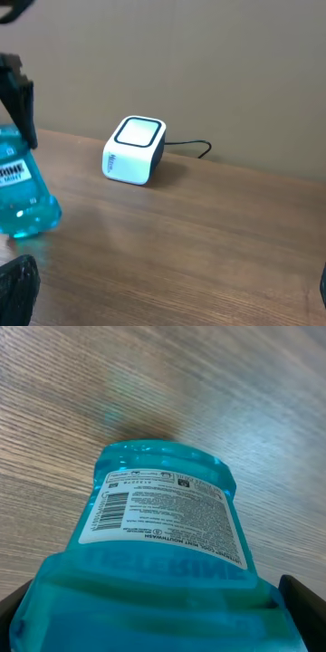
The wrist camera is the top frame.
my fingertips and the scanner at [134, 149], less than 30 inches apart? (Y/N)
Y
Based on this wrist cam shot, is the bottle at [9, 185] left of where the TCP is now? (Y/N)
Y
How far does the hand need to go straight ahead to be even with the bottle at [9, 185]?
21.1 centimetres
